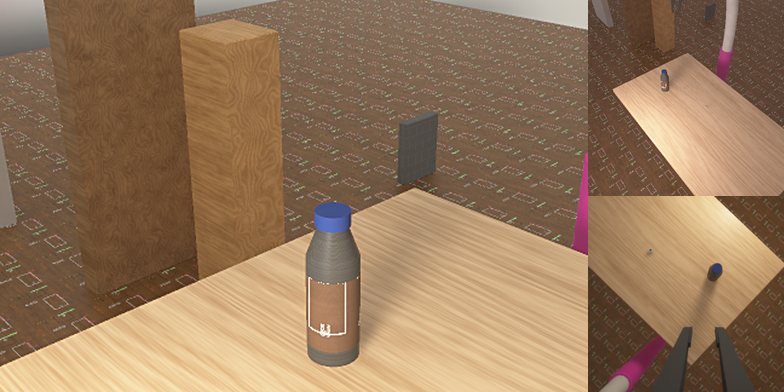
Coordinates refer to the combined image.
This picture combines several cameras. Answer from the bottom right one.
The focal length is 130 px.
Input: Is the bottle on the gripper's line, within 3 centimeters?
[1] Yes
[2] No
Output: [2]
Input: What advance is still needed to bring the fingertips level with the bottle?
[1] 44.3 centimeters
[2] 18.2 centimeters
[3] 28.4 centimeters
Output: [3]
